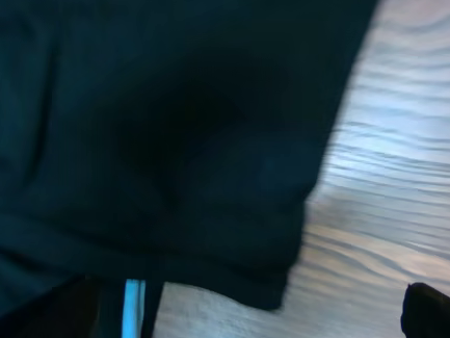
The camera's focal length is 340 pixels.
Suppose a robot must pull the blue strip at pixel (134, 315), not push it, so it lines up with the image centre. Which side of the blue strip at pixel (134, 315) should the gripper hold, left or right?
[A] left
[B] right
[B] right
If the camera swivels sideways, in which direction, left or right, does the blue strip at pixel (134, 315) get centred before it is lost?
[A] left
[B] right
[A] left
